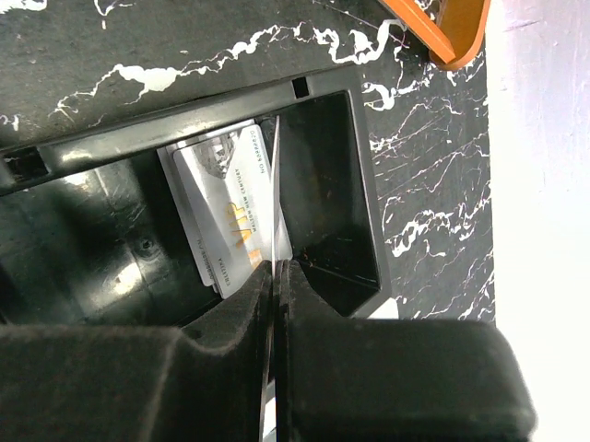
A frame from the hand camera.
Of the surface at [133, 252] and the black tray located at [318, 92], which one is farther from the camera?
surface at [133, 252]

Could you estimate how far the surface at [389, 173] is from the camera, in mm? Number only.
305

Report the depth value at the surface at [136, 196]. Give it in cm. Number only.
17.7

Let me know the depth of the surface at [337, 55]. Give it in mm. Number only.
247

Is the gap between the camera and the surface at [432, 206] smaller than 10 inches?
no

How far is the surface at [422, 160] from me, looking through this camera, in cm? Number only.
33.4

